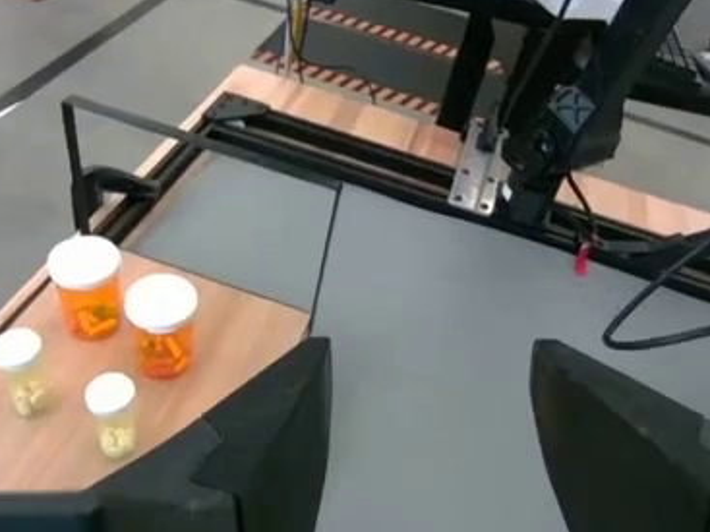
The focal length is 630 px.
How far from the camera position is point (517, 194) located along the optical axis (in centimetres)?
66.8

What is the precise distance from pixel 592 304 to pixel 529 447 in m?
0.199

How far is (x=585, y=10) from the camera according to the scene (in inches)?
28.40

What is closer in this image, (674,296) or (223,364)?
(223,364)

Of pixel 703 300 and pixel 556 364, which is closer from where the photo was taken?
pixel 556 364

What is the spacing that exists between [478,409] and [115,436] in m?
0.289

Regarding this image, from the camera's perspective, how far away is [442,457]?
493 millimetres

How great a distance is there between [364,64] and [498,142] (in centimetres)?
173.3

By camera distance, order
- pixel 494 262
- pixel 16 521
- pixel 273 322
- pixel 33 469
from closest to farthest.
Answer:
pixel 16 521 → pixel 33 469 → pixel 273 322 → pixel 494 262

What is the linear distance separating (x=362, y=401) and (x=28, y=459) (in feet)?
0.795

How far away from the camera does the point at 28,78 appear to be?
2079 millimetres

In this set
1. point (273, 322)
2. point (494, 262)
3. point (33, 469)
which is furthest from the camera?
point (494, 262)

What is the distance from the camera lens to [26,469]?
15.28 inches

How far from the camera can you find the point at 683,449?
65 millimetres

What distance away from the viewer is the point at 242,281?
58.2 cm

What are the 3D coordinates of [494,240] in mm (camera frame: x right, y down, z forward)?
(154, -28, 684)

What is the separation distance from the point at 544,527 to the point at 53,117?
1.966 meters

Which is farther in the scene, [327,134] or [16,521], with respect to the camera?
[327,134]

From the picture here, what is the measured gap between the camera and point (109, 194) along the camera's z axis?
616 millimetres

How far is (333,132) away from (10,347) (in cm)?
46.6

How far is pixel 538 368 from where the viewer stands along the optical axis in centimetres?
10.2

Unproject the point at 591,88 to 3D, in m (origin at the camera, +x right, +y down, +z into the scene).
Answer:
(0.218, -0.164, 0.566)

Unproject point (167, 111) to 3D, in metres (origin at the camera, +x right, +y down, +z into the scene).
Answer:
(-0.617, -0.512, 2.078)
